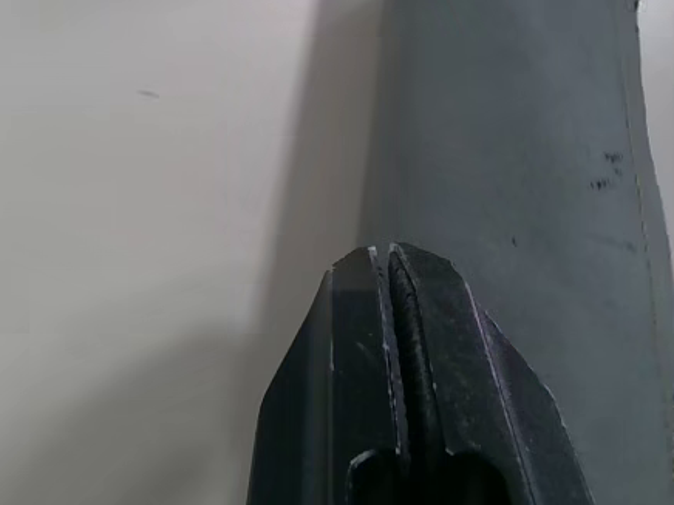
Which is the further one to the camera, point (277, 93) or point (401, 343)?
point (277, 93)

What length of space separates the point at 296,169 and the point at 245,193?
1.4 centimetres

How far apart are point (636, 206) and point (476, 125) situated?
0.120 ft

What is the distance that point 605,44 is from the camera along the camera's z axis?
0.13 meters

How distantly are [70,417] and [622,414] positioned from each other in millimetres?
92

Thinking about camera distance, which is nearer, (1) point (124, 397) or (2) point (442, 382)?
(2) point (442, 382)

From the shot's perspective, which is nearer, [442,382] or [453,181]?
[442,382]

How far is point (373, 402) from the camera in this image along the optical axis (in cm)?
6.3

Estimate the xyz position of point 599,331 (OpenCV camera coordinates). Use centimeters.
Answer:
(4.6, 1.4, 10.9)

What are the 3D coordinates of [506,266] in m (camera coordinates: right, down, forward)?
(0.031, 0.002, 0.111)

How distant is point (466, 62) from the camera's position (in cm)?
12.4

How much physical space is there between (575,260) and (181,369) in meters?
0.07

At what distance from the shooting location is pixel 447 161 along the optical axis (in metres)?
0.12

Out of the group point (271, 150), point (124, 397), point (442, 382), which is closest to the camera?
point (442, 382)

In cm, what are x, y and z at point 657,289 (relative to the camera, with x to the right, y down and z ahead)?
(6.3, 0.7, 12.0)

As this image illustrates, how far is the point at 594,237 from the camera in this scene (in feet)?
0.38

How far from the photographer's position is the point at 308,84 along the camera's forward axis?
146mm

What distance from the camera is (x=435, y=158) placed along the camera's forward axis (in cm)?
11.8

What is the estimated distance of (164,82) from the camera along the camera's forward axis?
0.437ft

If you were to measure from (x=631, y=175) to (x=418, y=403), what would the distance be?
87 millimetres

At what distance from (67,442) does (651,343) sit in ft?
0.34

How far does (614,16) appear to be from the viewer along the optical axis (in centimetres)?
13.8

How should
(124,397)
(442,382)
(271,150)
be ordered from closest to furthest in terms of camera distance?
(442,382) < (124,397) < (271,150)
